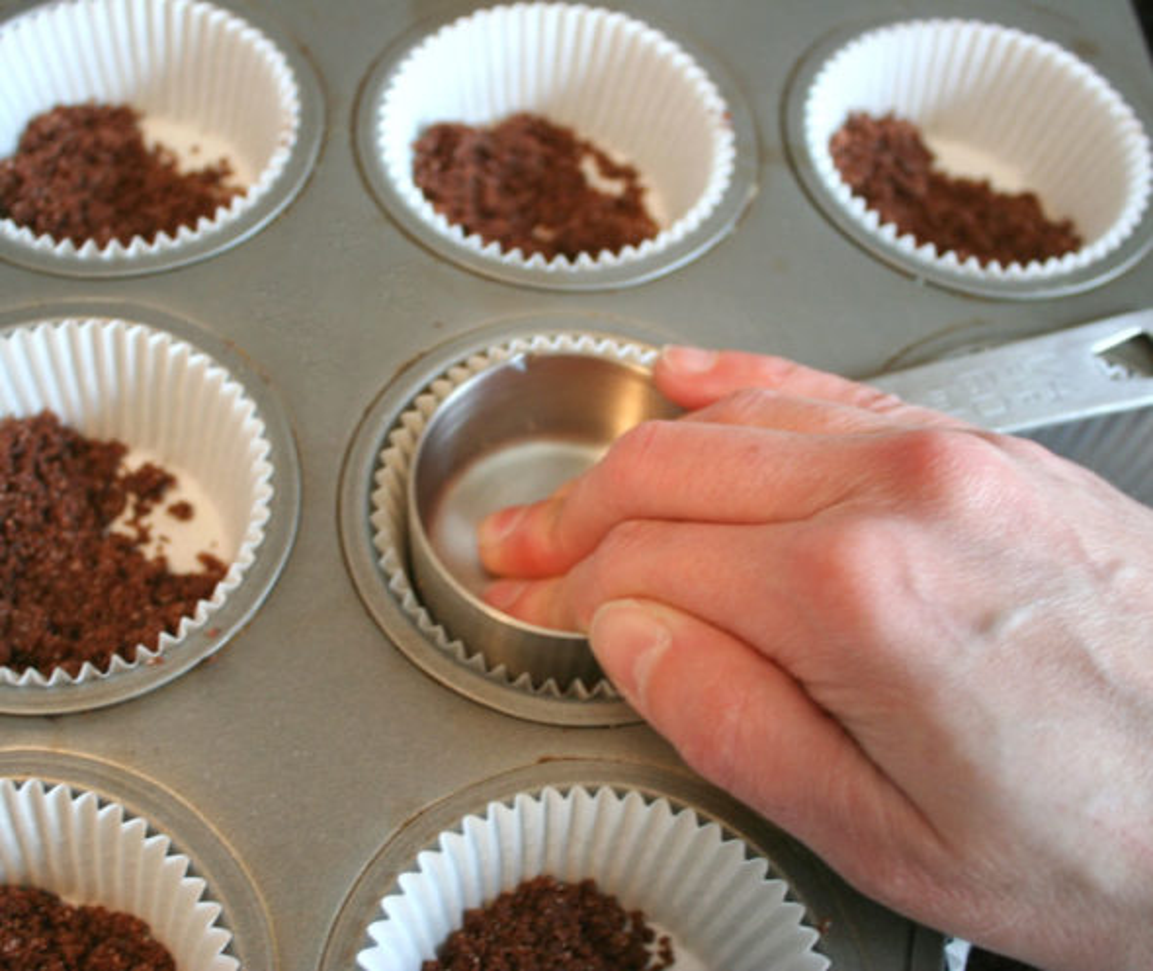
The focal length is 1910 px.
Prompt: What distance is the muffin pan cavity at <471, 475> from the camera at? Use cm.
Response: 36.2

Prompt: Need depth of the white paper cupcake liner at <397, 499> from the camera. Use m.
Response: 0.342

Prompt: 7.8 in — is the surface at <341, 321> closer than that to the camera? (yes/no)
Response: No

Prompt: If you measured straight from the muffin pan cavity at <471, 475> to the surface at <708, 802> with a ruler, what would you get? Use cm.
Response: 8.4

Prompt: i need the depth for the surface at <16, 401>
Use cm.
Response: 35.1

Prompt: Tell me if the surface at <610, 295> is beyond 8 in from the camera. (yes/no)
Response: Yes

